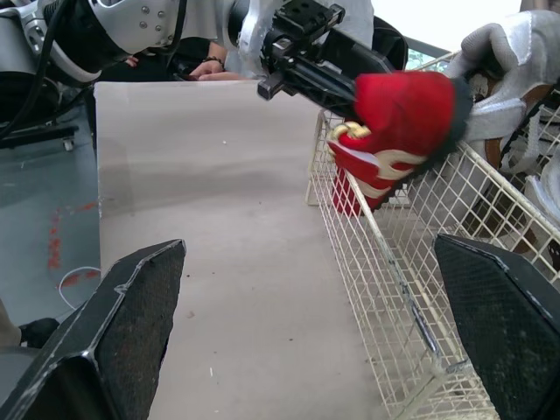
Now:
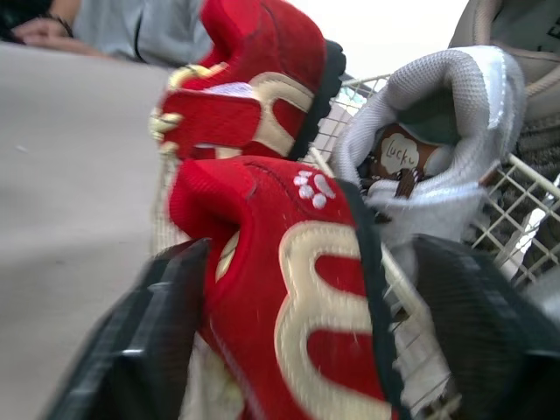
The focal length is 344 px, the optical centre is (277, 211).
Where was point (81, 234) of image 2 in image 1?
[278, 184]
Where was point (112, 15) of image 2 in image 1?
hidden
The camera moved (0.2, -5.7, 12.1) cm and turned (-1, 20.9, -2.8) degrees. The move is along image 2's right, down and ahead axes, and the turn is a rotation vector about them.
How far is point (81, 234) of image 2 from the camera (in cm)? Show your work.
In image 1: (278, 184)
Lens distortion: small
Without the rotation = (278, 184) rotated by (1, -20.9, 2.8) degrees = (148, 173)
Disparity in x = 148 − 81 = 67 px
Pixels from centre = 148 − 277 = -129 px
Depth = (focal length × move right − pixels from centre × move ahead) ÷ disparity = (344 × 0.2 − (-129) × 12.1) ÷ 67 = (68.8 − (-1560.9)) ÷ 67 = 1629.7 ÷ 67 = 24.3 cm
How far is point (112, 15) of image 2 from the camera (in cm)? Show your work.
In image 1: hidden, so can't triangulate
Depth by eye ≈ 68.4 cm
